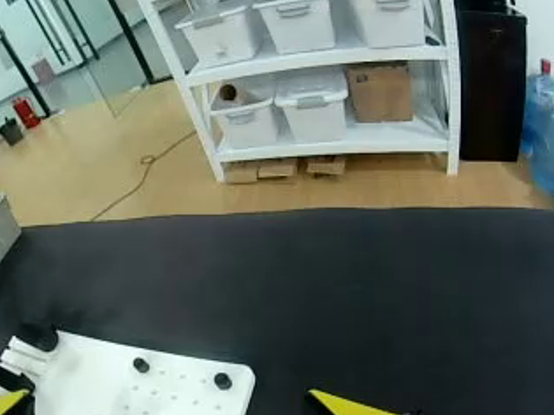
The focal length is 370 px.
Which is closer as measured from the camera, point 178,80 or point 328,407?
point 328,407

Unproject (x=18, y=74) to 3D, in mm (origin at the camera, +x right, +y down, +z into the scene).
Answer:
(-2967, -1788, 3539)

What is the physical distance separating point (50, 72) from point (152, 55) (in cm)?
136.9

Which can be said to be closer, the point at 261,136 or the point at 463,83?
the point at 463,83

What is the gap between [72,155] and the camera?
2718mm

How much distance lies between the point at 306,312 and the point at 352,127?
4.994 feet

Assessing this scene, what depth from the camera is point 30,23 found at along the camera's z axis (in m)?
3.123

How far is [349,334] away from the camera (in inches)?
11.49

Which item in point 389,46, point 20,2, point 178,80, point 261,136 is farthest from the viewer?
point 20,2

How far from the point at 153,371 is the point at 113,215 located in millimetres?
1805

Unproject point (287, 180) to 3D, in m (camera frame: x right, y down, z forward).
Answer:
(0.053, -0.131, 1.800)

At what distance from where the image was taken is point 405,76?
151.7 centimetres

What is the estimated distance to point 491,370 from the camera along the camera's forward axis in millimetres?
240

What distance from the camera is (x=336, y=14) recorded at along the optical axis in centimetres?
148.4

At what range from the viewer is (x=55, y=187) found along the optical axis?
2377mm

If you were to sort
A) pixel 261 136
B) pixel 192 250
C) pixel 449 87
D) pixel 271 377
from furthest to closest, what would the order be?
pixel 261 136, pixel 449 87, pixel 192 250, pixel 271 377

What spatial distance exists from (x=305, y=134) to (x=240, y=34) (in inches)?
20.59

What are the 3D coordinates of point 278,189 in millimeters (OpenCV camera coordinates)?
(10, -87, 1761)

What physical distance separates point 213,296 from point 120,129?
285.6 cm

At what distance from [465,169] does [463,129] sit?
0.608ft

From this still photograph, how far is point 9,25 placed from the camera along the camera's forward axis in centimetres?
309.7

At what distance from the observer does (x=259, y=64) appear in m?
1.437

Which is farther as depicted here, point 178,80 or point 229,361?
point 178,80
